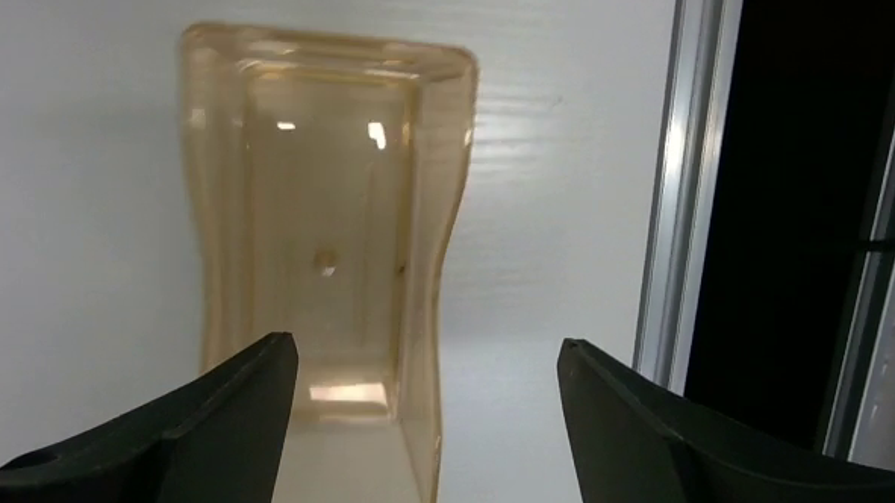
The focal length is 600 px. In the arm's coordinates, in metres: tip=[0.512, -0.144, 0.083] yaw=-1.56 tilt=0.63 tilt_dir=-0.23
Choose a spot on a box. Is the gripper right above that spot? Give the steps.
Box: at (324, 276)
Going straight down, the gripper lands at: (382, 264)
Gap right in the picture ≈ -0.023 m
Gap up in the picture ≈ -0.005 m
Picture right, in the arm's axes = (cos(yaw), sin(yaw)) = (cos(-1.56), sin(-1.56)) = (0.011, -1.000)
Picture up, in the arm's axes = (-sin(yaw), cos(yaw)) = (1.000, 0.011)
Move = gap right × picture right + gap up × picture up = -0.023 × (0.011, -1.000) + (-0.005) × (1.000, 0.011) = (-0.005, 0.023) m
New position = tip + move = (0.512, -0.144) + (-0.005, 0.023) = (0.507, -0.121) m
Length of the move = √((-0.005)² + 0.023²) = 0.024 m
Lined up (within 0.02 m)? 0.024 ≥ 0.02, so no
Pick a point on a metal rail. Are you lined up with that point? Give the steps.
Metal rail: at (688, 155)
Going straight down, the gripper lands at: (382, 264)
Gap right in the picture ≈ 0.129 m
Gap up in the picture ≈ 0.042 m
Picture right, in the arm's axes = (cos(yaw), sin(yaw)) = (cos(-1.56), sin(-1.56)) = (0.011, -1.000)
Picture up, in the arm's axes = (-sin(yaw), cos(yaw)) = (1.000, 0.011)
Move = gap right × picture right + gap up × picture up = 0.129 × (0.011, -1.000) + 0.042 × (1.000, 0.011) = (0.043, -0.129) m
New position = tip + move = (0.512, -0.144) + (0.043, -0.129) = (0.555, -0.273) m
Length of the move = √(0.043² + (-0.129)²) = 0.136 m
Lined up (within 0.02 m)? 0.136 ≥ 0.02, so no
